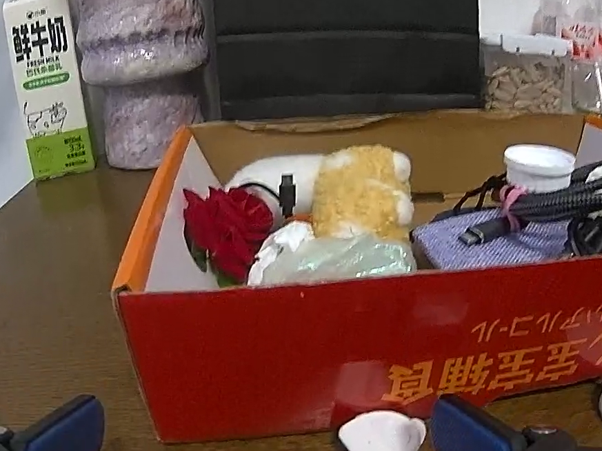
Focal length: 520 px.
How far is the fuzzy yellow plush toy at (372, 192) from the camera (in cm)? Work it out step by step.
Real size: about 5.5 cm
Opposite edges: (314, 189), (410, 194)
Apparent size = sqrt((410 - 314)^2 + (194 - 189)^2) = 96 px
Depth = focal length * real size / apparent size = 520 * 5.5 / 96 = 29.8 cm
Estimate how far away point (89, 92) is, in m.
0.52
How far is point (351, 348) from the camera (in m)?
0.17
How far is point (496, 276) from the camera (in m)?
0.16
